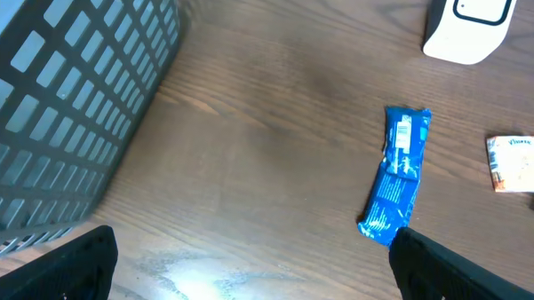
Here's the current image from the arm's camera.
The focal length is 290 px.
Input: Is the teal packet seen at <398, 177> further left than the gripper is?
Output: nope
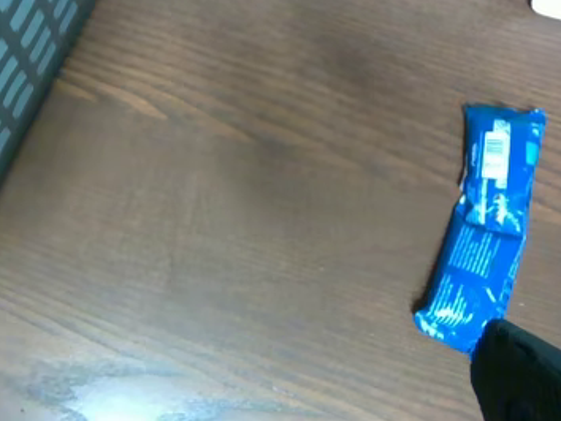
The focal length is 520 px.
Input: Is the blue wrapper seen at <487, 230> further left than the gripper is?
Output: nope
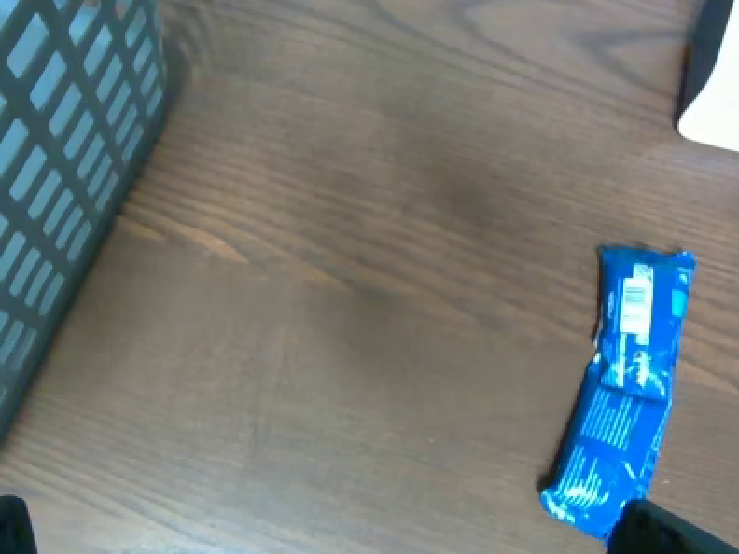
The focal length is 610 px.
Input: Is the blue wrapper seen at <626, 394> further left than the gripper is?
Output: nope
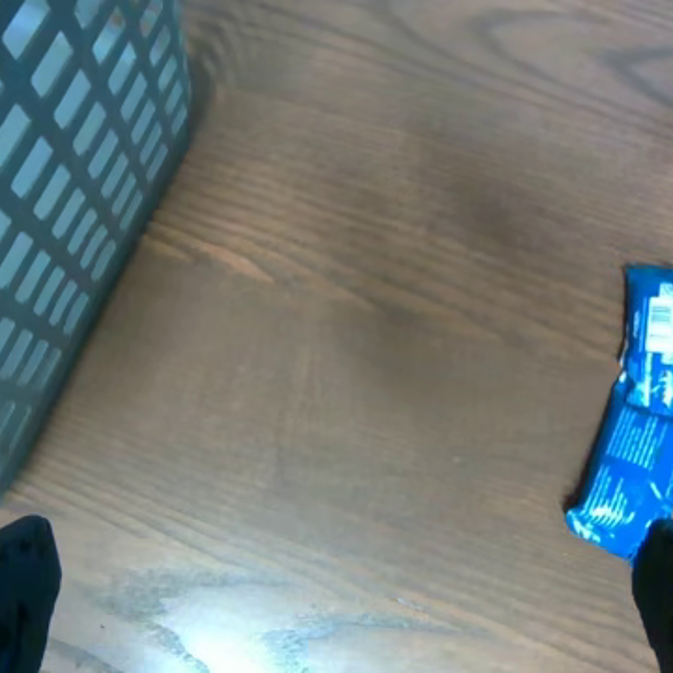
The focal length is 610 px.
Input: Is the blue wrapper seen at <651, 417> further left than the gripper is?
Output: nope
